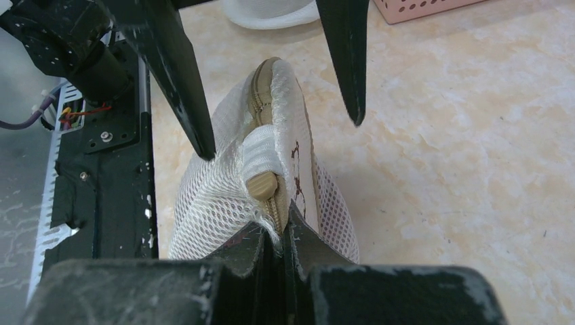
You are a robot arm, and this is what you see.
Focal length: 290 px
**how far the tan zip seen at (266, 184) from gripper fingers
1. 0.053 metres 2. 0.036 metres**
1

